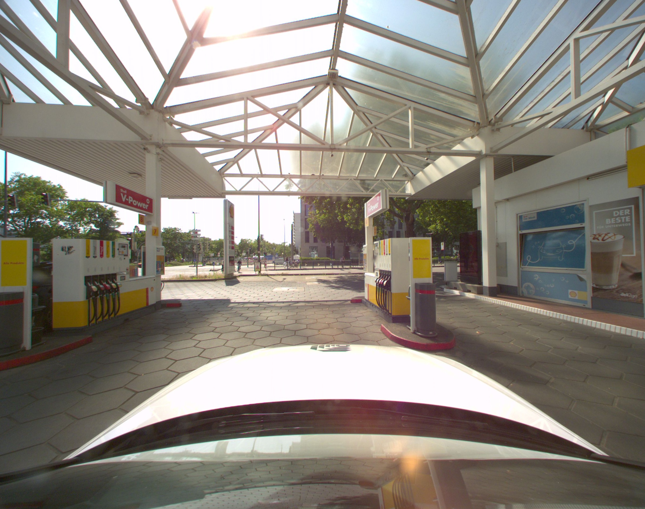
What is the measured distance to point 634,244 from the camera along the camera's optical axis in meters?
5.36

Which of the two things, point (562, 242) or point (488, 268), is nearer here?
point (562, 242)

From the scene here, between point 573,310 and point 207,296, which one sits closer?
point 573,310

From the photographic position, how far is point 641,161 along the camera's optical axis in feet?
16.4

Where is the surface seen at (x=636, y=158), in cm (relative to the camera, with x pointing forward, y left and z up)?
(508, -652, 197)

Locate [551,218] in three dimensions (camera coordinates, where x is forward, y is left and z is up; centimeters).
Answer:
(715, -666, 102)

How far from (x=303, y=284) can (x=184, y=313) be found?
810 cm

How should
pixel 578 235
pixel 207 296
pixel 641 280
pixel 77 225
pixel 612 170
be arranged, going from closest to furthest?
pixel 641 280, pixel 612 170, pixel 578 235, pixel 207 296, pixel 77 225

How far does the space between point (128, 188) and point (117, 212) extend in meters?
68.6

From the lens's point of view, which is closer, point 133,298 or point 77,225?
point 133,298

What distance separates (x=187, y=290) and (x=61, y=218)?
194 feet

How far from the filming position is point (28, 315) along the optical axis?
3.79m

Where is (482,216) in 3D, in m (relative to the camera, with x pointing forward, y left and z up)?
(8.48, -5.45, 1.25)

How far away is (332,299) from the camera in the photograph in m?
8.78

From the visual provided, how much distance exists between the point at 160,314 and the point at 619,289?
1146 cm

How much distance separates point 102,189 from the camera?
5.45 metres

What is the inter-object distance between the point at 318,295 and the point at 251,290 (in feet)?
12.1

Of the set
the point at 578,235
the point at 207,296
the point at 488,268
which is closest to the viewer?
the point at 578,235

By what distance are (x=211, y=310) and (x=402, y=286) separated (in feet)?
17.8

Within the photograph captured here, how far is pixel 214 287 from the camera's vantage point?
1262cm

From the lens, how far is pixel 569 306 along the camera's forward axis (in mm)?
6477

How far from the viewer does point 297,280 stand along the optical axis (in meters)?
17.1

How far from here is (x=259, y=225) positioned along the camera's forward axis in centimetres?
2375
